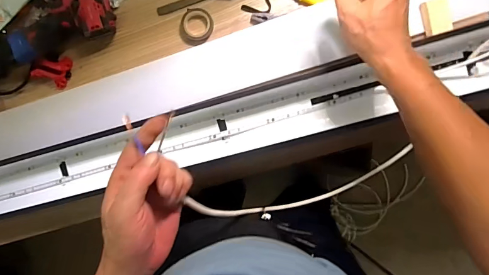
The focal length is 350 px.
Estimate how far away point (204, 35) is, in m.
0.602
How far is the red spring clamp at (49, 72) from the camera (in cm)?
64.3
